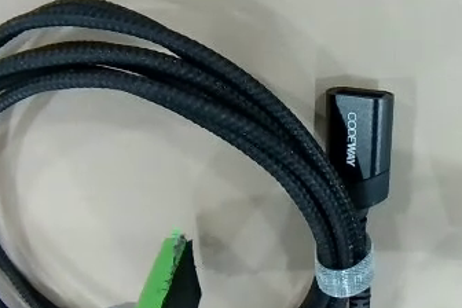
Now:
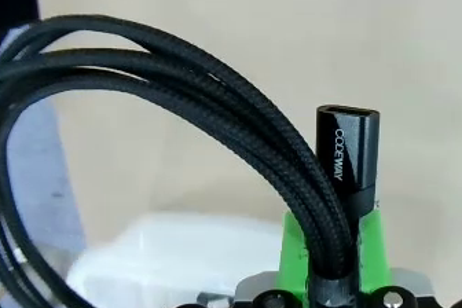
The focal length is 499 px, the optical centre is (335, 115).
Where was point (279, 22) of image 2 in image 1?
out of view
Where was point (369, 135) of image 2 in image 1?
moved
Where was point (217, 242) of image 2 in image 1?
out of view
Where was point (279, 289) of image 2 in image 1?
on the gripper
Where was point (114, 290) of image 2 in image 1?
out of view
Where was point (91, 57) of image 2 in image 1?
on the gripper
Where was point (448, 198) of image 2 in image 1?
out of view
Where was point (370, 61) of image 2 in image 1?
out of view
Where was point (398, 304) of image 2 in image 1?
on the gripper
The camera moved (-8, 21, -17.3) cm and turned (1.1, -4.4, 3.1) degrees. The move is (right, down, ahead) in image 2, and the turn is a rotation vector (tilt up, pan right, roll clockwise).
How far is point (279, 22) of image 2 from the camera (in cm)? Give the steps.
Match in image 1: out of view, so can't triangulate
Depth ~ 36.0 cm
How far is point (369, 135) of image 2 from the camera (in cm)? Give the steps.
Match in image 1: it moved, so can't triangulate
Depth ~ 13.8 cm
